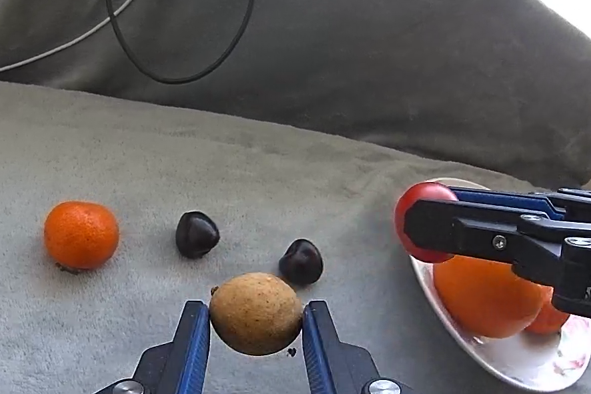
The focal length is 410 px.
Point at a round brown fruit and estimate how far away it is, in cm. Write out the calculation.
Location: (255, 310)
Edge pixels: (255, 273), (255, 355)
Size in pixels = 355 - 273 = 82 px
Physical size: about 2.5 cm
Distance from the camera = focal length * physical size / size in pixels = 410 * 2.5 / 82 = 12.5 cm
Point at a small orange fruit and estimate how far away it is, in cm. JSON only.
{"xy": [81, 235], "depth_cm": 17.2}
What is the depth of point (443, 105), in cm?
35.5
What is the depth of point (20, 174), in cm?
21.3
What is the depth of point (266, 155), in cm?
29.1
